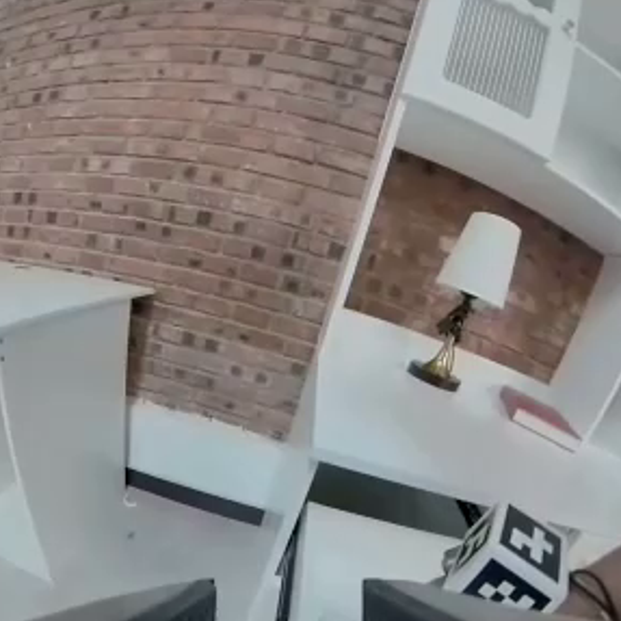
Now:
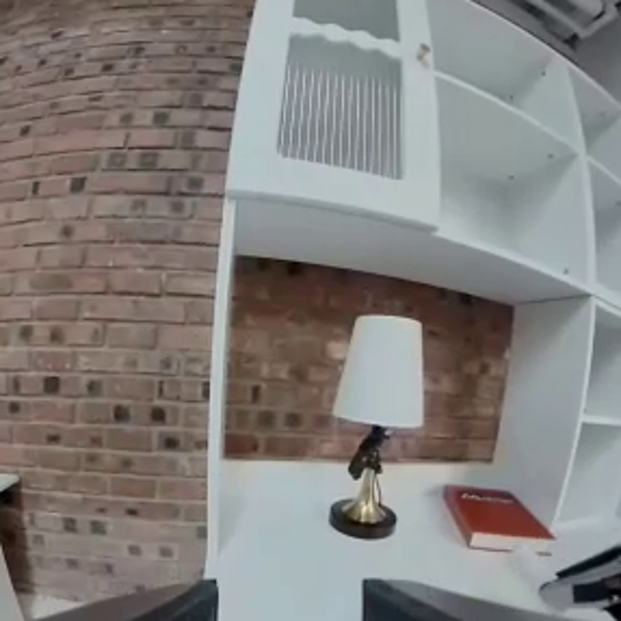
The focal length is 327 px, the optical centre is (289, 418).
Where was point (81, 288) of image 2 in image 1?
[246, 144]
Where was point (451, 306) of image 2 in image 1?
[551, 238]
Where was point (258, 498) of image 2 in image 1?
[350, 344]
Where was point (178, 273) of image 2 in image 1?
[331, 149]
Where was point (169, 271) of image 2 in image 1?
[324, 145]
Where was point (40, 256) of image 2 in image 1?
[213, 111]
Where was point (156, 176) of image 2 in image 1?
[326, 66]
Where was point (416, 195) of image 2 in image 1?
[537, 132]
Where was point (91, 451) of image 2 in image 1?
[225, 279]
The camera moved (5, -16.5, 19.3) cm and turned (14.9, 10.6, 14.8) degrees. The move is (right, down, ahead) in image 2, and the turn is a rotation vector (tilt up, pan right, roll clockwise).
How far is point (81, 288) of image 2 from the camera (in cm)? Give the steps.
Match in image 1: (246, 144)
Lens distortion: too large to triangulate
Estimated depth ≈ 63.3 cm
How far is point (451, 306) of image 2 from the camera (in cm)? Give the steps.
Match in image 1: (551, 238)
Lens distortion: too large to triangulate
Estimated depth ≈ 77.3 cm
